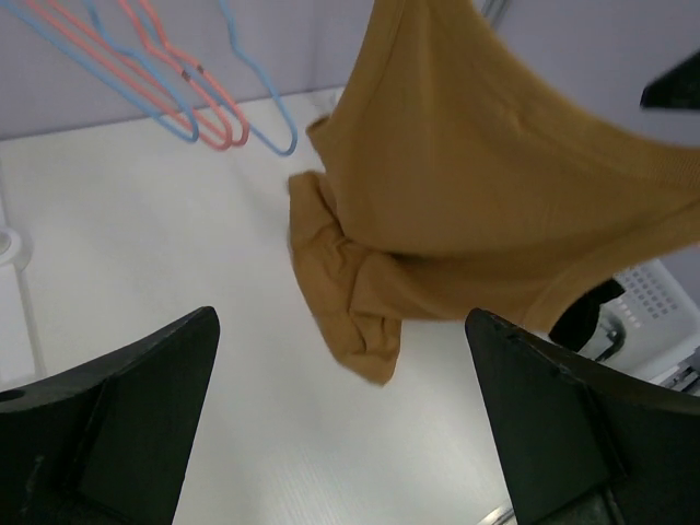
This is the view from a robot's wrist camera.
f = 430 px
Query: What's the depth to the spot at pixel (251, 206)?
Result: The depth of the spot at pixel (251, 206) is 24.5 inches.
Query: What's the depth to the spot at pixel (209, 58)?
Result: The depth of the spot at pixel (209, 58) is 24.8 inches.
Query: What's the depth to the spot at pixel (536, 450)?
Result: The depth of the spot at pixel (536, 450) is 3.9 inches.
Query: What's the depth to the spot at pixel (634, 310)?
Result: The depth of the spot at pixel (634, 310) is 24.9 inches.
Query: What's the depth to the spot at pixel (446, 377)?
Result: The depth of the spot at pixel (446, 377) is 21.8 inches.
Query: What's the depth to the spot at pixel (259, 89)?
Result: The depth of the spot at pixel (259, 89) is 28.6 inches.
